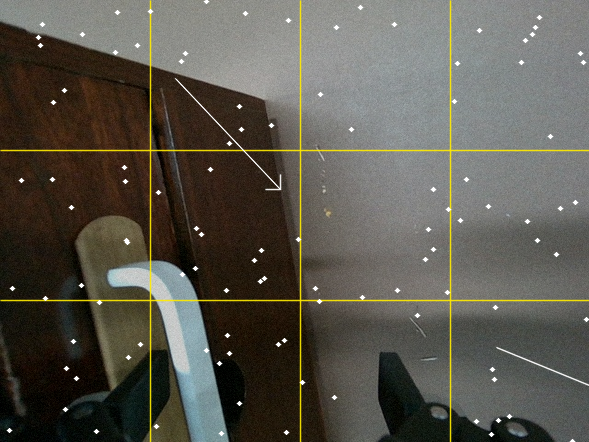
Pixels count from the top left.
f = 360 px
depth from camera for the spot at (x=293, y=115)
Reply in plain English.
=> The spot at (x=293, y=115) sits 26.4 cm from the camera.
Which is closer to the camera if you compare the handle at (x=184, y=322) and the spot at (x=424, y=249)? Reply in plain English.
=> Comparing the handle at (x=184, y=322) and the spot at (x=424, y=249), the smaller distance from the camera belongs to the handle at (x=184, y=322).
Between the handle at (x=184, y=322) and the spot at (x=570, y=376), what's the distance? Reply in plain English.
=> The segment joining the handle at (x=184, y=322) and the spot at (x=570, y=376) has a length of 22.8 cm.
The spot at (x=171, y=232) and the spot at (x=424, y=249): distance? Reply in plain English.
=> Between the spot at (x=171, y=232) and the spot at (x=424, y=249), the distance is 16.1 cm.
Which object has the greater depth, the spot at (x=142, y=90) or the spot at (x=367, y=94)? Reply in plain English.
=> Of the spot at (x=142, y=90) and the spot at (x=367, y=94), the camera is farther from the spot at (x=367, y=94).
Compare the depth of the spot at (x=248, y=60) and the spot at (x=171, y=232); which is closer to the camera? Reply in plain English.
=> Comparing the spot at (x=248, y=60) and the spot at (x=171, y=232), the smaller distance from the camera belongs to the spot at (x=171, y=232).
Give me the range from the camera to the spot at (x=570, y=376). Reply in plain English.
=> In camera coordinates, the spot at (x=570, y=376) has a depth of 21.3 cm.
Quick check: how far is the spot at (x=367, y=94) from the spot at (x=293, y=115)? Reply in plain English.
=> Going straight from the spot at (x=367, y=94) to the spot at (x=293, y=115) covers 5.7 cm.
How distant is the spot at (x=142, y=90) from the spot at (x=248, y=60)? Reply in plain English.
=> In the real scene, the spot at (x=248, y=60) and the spot at (x=142, y=90) are separated by 13.1 cm, point to point.
